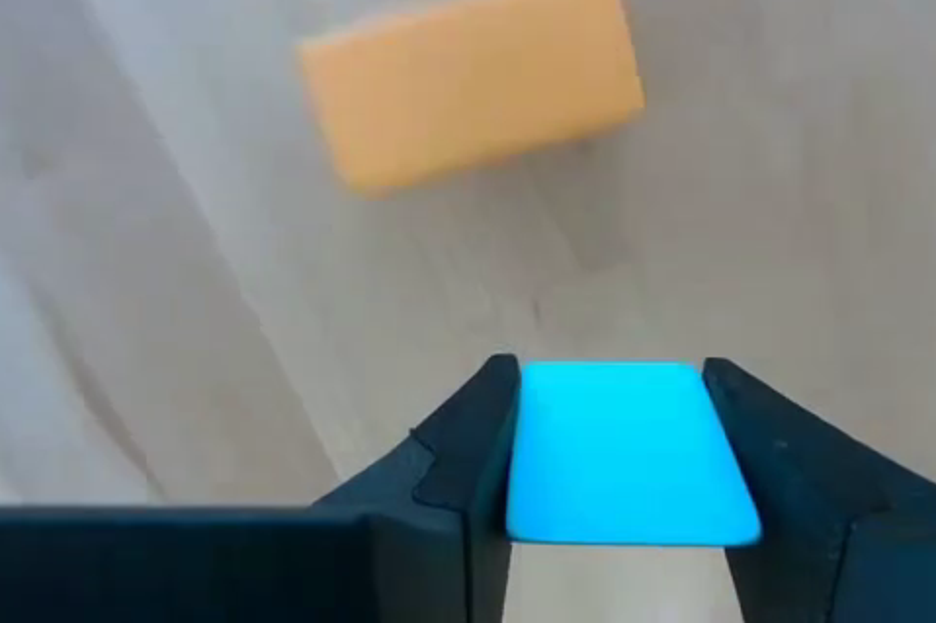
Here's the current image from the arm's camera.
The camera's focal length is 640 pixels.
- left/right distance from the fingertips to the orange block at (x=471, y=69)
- left 2.7 cm
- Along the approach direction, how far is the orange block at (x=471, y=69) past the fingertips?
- 3.0 cm
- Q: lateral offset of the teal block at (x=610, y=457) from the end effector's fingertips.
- left 0.3 cm
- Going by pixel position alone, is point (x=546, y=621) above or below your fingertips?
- below
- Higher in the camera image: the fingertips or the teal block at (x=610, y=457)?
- the fingertips
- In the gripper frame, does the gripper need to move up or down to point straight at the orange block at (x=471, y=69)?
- up
